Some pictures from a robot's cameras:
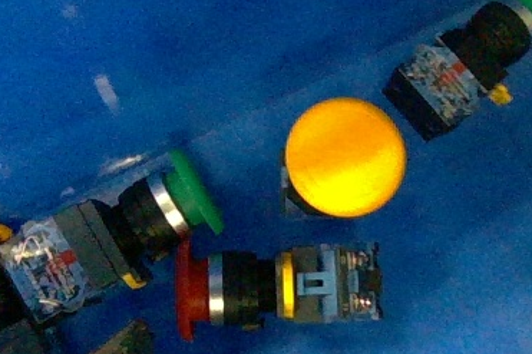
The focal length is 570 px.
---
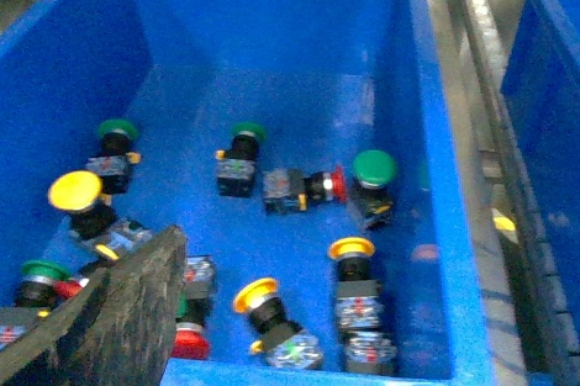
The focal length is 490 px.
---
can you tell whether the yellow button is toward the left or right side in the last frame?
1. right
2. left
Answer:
2. left
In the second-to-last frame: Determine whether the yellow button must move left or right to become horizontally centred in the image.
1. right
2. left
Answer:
2. left
